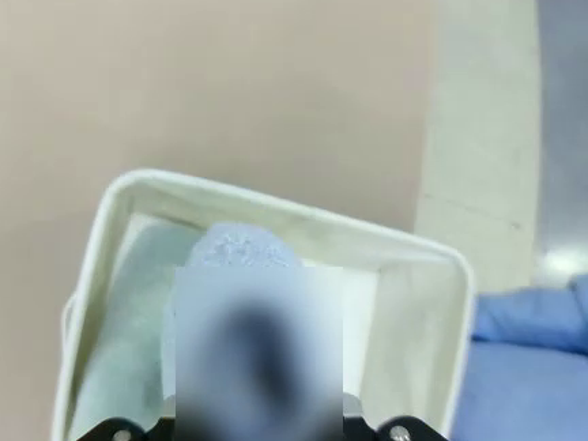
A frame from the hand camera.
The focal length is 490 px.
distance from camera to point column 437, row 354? 38.7 cm
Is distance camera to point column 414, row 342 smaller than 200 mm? No
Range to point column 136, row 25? 45.2 cm
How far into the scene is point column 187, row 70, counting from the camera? 46.3 cm
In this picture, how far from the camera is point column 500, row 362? 52.7 cm
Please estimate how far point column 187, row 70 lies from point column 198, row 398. 42.2 cm
